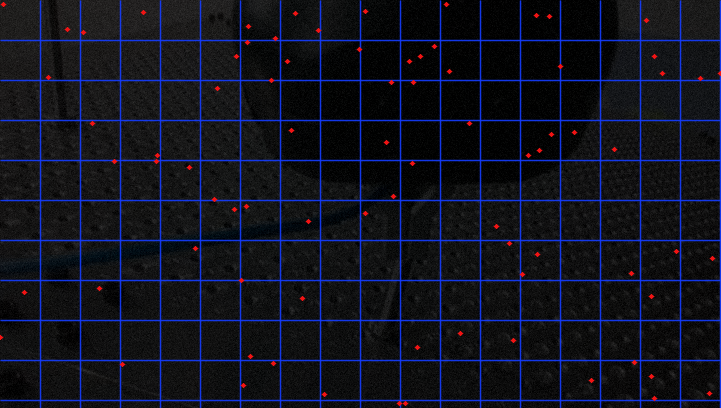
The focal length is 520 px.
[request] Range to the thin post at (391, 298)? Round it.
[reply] Depth: 10 inches.
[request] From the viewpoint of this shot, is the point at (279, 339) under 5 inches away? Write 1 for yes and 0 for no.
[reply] 0
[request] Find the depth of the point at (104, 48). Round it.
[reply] 23 inches from the camera.
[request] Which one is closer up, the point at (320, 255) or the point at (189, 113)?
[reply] The point at (320, 255) is closer.
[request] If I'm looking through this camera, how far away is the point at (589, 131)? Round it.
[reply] Estimated at 27 inches.
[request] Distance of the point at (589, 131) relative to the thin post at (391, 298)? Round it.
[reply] About 21 inches.
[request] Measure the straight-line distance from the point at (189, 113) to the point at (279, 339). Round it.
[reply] 12 inches or so.
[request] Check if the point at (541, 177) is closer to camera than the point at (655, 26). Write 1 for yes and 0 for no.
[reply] 1
